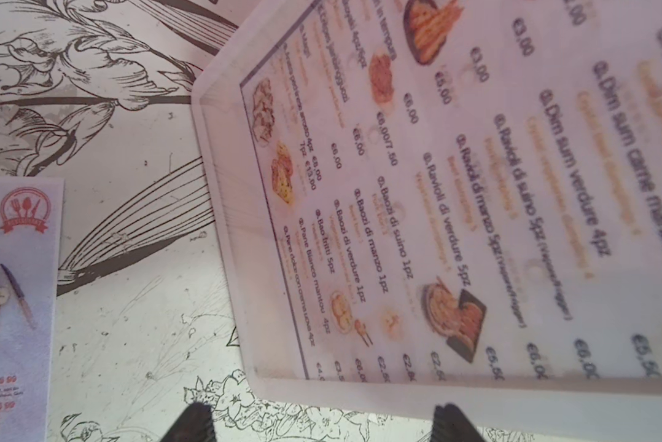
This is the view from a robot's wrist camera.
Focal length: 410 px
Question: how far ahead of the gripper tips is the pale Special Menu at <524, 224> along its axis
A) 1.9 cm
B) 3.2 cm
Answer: B)

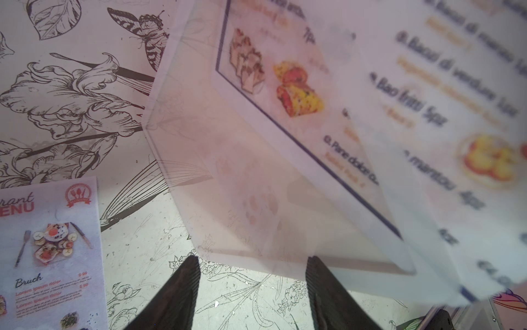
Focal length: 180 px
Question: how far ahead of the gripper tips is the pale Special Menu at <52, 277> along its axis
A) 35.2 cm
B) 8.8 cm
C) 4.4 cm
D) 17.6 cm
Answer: C)

